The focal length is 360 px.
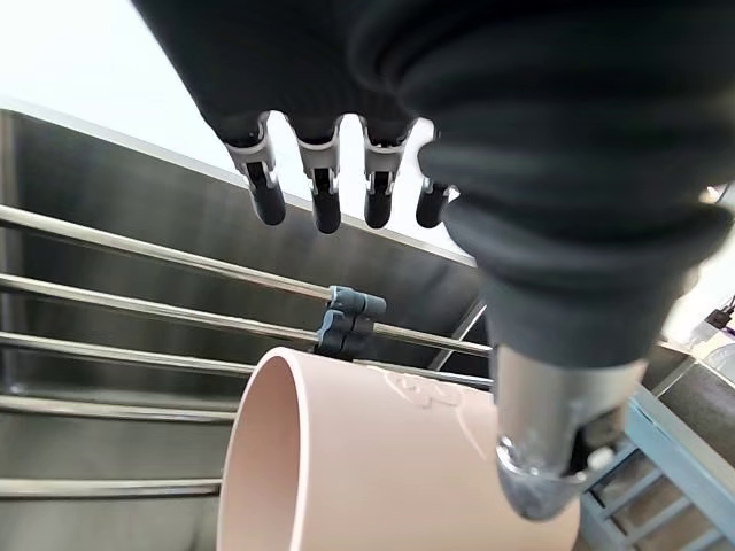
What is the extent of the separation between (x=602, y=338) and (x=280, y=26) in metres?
0.074

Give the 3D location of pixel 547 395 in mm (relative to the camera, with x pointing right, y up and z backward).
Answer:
(33, -19, -66)

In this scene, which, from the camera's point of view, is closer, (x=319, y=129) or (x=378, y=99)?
(x=378, y=99)

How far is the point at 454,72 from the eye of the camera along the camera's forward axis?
48 mm

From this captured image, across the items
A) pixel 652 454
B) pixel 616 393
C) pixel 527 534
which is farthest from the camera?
pixel 652 454

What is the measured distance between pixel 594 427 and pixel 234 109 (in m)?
0.104

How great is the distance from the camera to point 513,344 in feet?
0.212

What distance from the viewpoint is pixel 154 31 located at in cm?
6.6

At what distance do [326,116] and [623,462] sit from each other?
25.6 centimetres

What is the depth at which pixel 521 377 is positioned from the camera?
2.65 inches

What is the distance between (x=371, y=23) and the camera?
5.1cm

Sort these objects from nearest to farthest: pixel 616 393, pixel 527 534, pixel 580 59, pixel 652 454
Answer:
pixel 580 59 → pixel 616 393 → pixel 527 534 → pixel 652 454

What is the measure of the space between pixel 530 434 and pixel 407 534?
0.163 ft

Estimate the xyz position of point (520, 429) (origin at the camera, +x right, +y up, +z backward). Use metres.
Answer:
(0.032, -0.029, -0.075)

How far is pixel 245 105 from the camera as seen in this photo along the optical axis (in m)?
0.083

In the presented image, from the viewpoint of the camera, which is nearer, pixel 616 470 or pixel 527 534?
pixel 527 534

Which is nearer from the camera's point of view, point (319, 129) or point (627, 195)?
point (627, 195)

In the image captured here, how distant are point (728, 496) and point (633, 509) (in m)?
0.050

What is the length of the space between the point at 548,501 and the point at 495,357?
39mm

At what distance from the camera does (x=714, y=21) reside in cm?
3.6

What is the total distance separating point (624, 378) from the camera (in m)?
0.060

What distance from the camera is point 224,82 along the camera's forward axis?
0.076m

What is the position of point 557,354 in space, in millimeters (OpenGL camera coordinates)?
(32, -10, -60)
